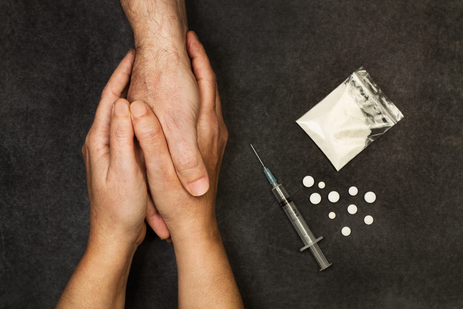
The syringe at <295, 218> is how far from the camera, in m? 0.301
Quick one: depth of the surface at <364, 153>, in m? 0.307
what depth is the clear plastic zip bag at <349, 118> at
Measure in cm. 30.4
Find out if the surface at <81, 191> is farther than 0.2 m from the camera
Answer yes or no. yes
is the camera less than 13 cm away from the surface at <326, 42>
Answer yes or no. no
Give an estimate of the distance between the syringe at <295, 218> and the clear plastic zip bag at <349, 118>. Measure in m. 0.105
